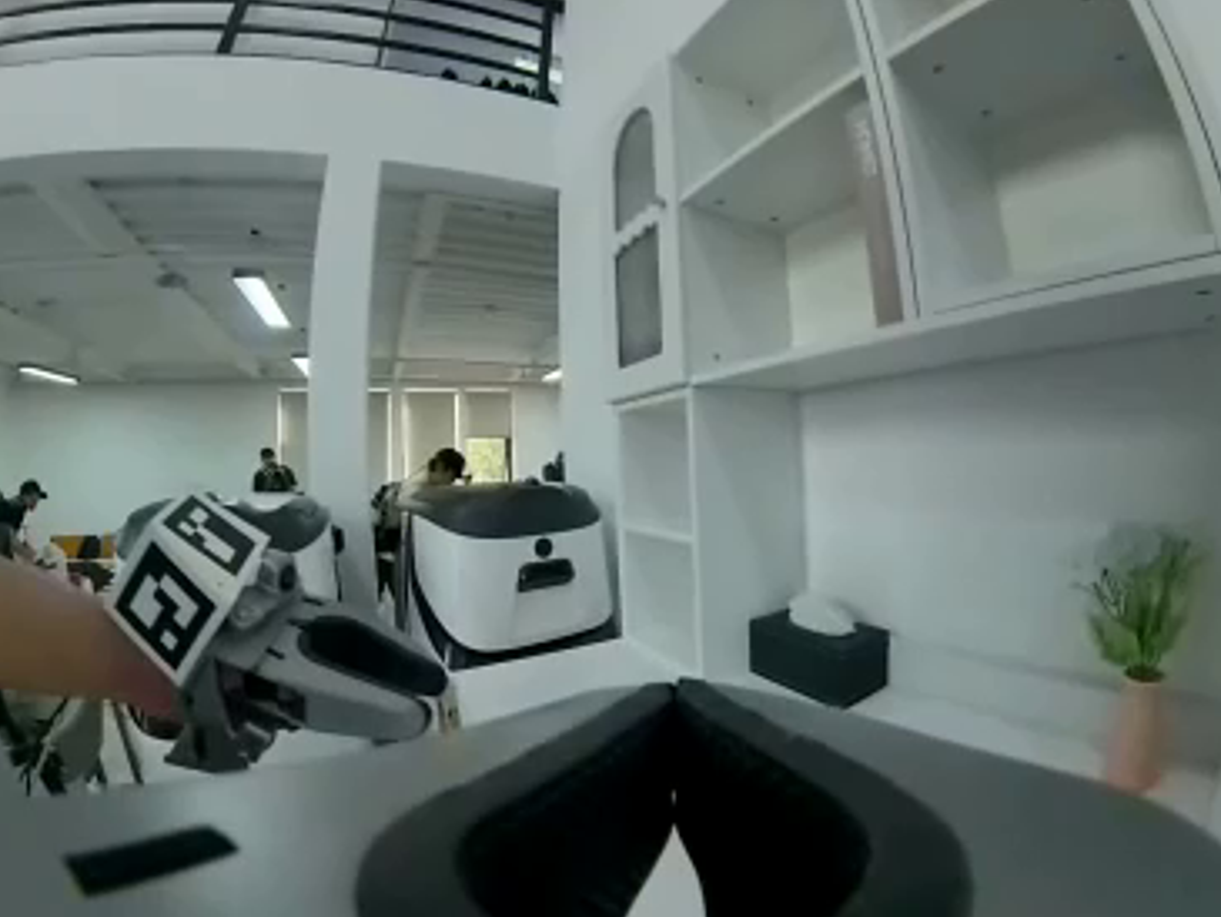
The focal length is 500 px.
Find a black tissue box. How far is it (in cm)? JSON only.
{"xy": [817, 657], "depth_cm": 71.4}
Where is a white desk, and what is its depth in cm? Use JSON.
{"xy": [1005, 724], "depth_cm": 55.5}
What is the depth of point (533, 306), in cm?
385.7
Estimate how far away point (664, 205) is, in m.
0.825
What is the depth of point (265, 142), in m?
1.417
